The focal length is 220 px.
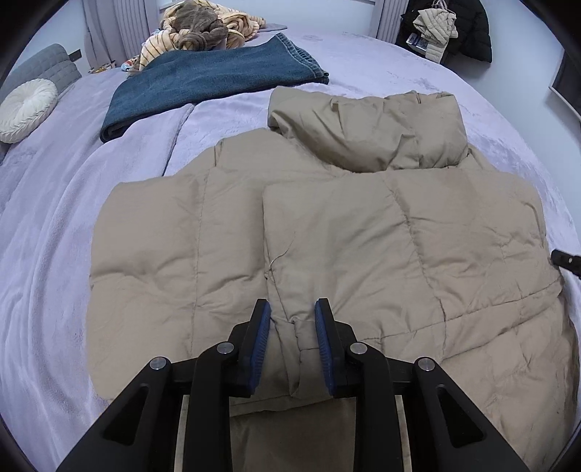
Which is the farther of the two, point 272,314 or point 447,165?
point 447,165

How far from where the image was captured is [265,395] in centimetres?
10.1

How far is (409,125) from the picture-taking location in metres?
0.18

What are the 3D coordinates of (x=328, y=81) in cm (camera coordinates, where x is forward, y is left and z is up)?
(33.5, -7.0, 31.7)

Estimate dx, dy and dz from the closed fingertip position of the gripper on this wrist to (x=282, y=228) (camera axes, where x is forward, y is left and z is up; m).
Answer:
(0.005, 0.005, 0.048)

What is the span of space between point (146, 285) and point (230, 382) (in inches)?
3.67

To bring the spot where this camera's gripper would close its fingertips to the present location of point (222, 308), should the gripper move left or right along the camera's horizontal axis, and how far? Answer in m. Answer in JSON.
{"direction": "left", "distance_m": 0.038}

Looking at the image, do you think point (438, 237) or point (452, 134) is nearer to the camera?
point (438, 237)

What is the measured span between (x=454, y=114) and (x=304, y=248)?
0.25m

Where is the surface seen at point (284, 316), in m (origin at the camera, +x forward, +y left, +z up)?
(0.116, 0.004, -0.035)

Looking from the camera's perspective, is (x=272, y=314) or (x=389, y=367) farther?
(x=272, y=314)

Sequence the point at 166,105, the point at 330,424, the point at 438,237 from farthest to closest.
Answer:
the point at 166,105
the point at 438,237
the point at 330,424

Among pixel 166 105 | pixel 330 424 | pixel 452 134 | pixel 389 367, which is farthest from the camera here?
pixel 166 105

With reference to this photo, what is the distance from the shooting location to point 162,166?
0.718ft

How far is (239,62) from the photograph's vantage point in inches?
12.69

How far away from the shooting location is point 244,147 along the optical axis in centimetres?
18.1

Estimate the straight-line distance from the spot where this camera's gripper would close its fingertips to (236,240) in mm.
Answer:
52

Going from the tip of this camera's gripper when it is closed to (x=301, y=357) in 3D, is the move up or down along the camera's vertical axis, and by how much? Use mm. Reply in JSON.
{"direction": "down", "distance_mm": 21}

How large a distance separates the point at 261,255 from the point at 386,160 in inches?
5.49

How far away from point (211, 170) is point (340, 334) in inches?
5.73

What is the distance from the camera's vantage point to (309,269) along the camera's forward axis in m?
0.12

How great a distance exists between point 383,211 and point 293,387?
119 mm

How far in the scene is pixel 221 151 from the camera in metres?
0.18

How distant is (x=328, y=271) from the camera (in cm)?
12.5

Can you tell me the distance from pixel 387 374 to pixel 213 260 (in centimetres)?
11.0

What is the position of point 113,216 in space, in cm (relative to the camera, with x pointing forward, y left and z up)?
(13.2, 13.7, 2.5)

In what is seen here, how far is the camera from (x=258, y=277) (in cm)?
12.8
